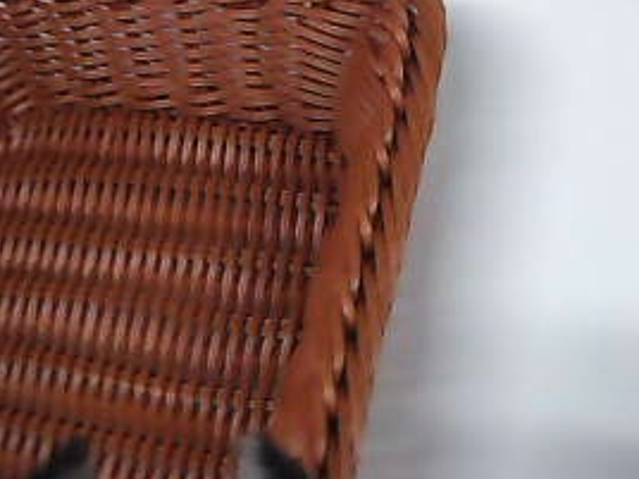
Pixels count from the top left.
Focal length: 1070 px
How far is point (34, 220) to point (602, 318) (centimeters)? around 18.3 centimeters
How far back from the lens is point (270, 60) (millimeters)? around 337 millimeters
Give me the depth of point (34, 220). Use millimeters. around 360 millimeters
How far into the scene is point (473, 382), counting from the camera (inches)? around 12.3 inches
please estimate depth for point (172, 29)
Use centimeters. around 33.6 centimeters
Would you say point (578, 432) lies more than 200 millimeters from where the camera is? yes
